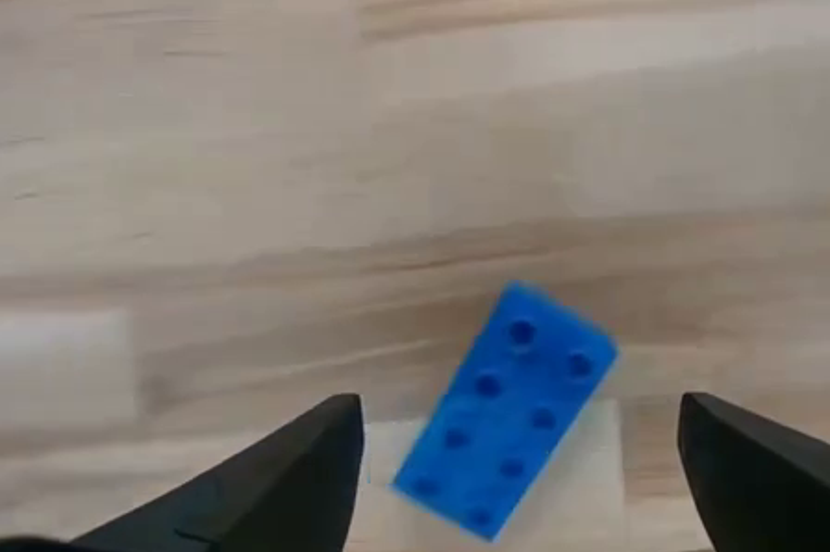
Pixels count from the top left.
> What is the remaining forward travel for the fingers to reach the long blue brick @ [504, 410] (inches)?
1.9 inches
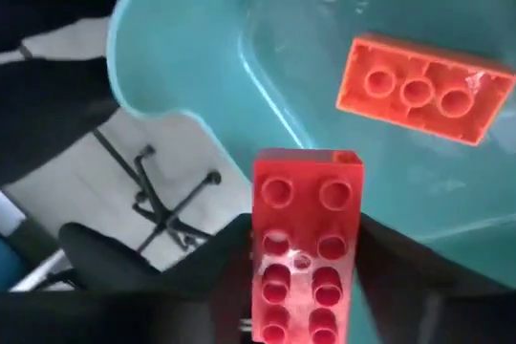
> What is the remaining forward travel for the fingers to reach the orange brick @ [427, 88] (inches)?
1.3 inches
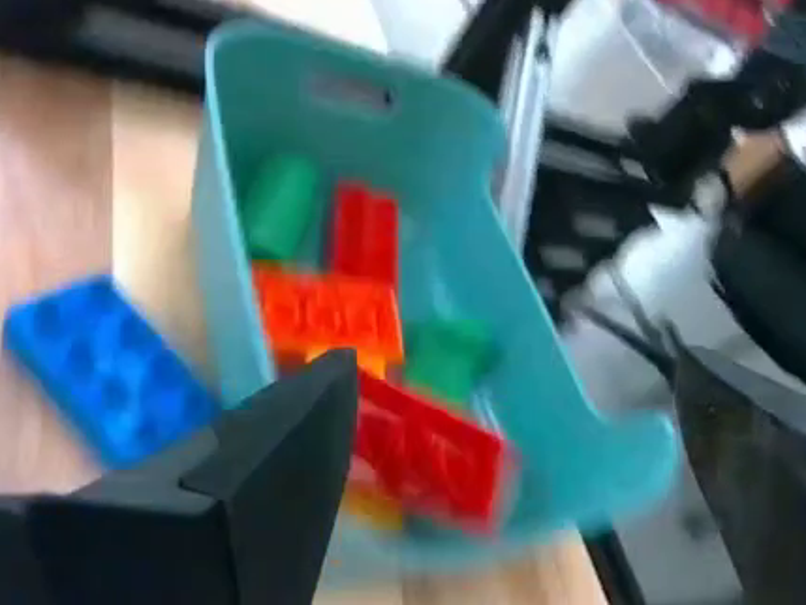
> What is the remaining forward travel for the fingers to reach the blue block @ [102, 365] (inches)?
2.8 inches
